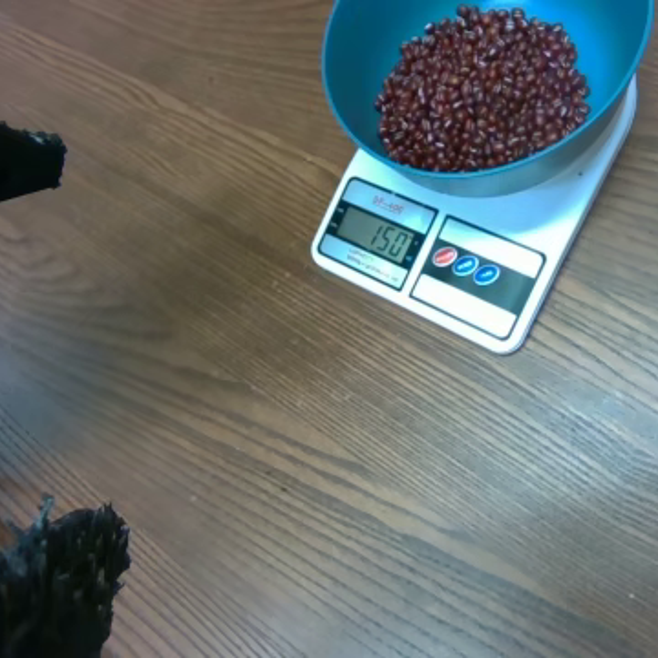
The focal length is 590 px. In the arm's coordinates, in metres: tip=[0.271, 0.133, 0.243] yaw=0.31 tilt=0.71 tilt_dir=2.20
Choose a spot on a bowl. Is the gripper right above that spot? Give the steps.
Bowl: at (357, 99)
Spot straight below the gripper: (535, 493)
Error right in the image: about -0.086 m
Error up in the image: about 0.217 m
Image right, in the arm's axes = (cos(yaw), sin(yaw)) = (cos(0.31), sin(0.31)) = (0.952, 0.305)
Image up, in the arm's axes = (-sin(yaw), cos(yaw)) = (-0.305, 0.952)
Move = error right * image right + error up * image up = -0.086 * (0.952, 0.305) + 0.217 * (-0.305, 0.952) = (-0.148, 0.180) m
Goal = tip + move = (0.271, 0.133) + (-0.148, 0.180) = (0.123, 0.313) m
Distance to move = sqrt((-0.148)^2 + 0.180^2) = 0.233 m
Lined up (within 0.02 m)? 0.233 >= 0.02, so no
